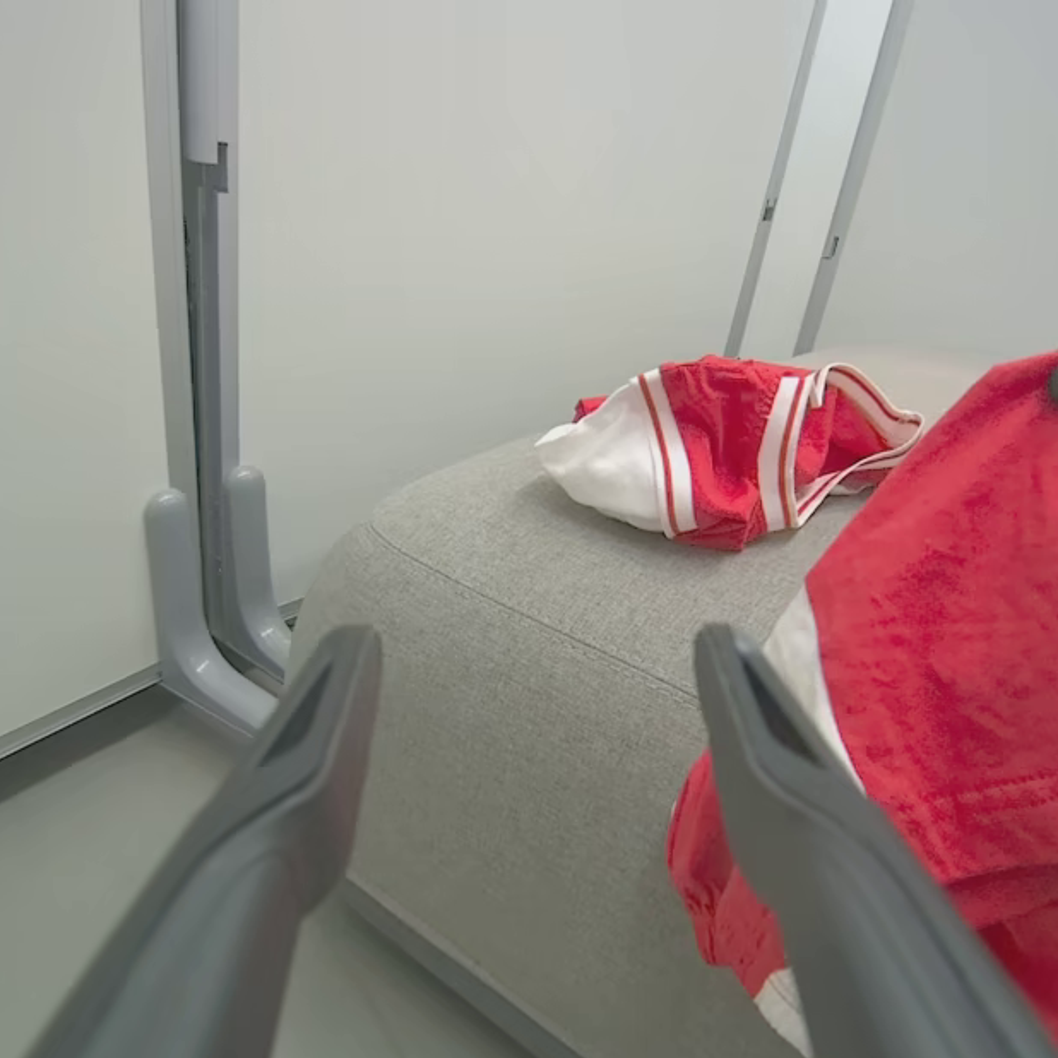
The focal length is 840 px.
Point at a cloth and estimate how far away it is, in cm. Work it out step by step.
Location: (713, 451)
Edges: (722, 547), (735, 360)
Apparent size = √((735 - 722)² + (547 - 360)²) = 187 px
Actual size ≈ 9.5 cm
Distance from the camera = focal length · actual size / apparent size = 840 · 9.5 / 187 = 42.7 cm
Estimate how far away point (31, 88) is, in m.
0.488
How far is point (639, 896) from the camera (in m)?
0.387
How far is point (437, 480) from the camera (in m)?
0.535
